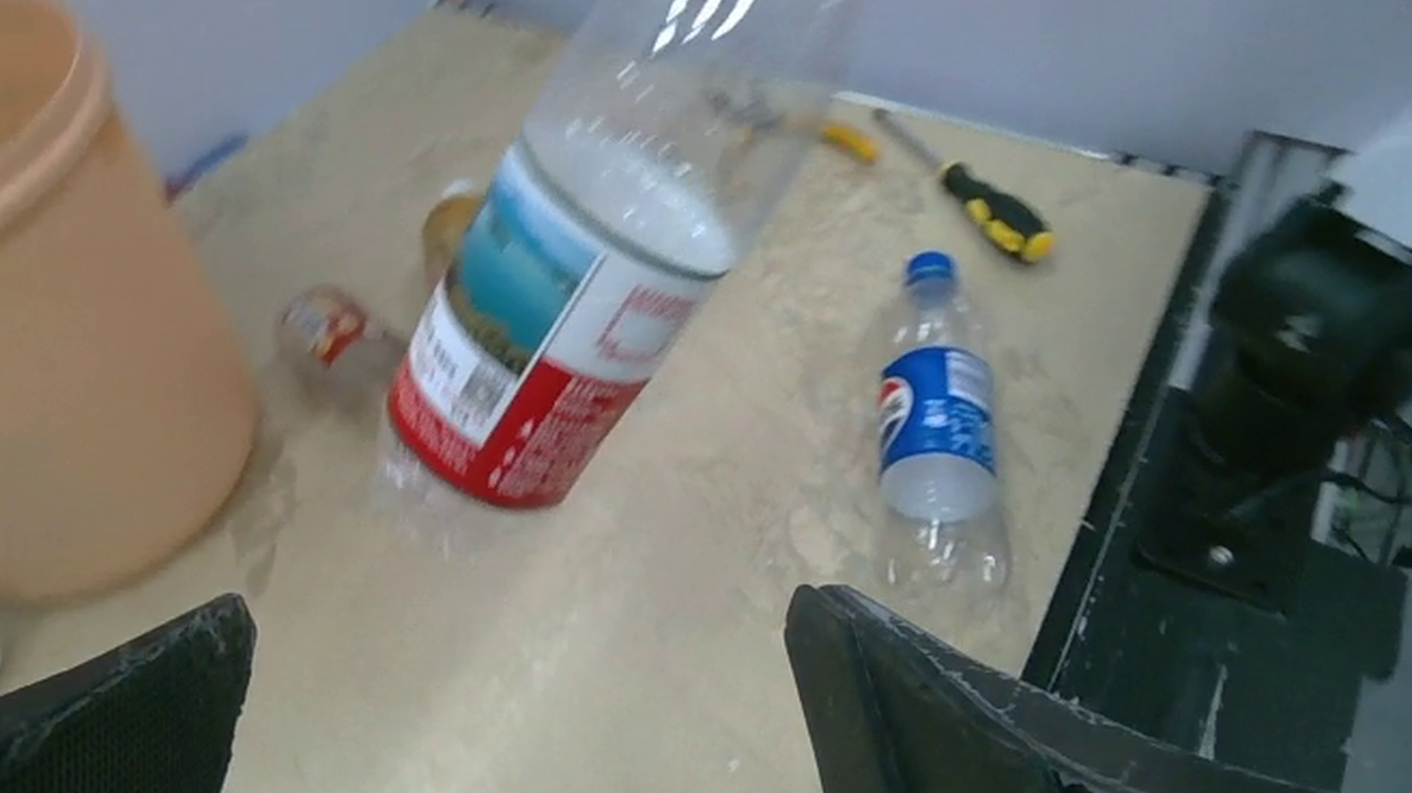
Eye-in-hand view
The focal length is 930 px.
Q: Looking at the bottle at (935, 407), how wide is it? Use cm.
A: 5.5 cm
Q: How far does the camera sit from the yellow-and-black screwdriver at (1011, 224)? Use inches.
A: 23.2 in
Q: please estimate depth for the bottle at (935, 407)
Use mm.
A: 461 mm
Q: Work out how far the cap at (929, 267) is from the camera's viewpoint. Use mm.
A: 546 mm
